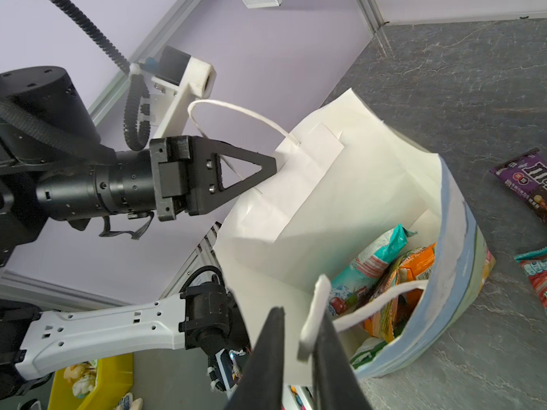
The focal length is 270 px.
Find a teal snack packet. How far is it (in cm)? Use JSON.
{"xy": [352, 284], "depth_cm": 32.9}
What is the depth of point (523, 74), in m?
0.442
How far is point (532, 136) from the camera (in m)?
0.388
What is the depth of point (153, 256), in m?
0.697
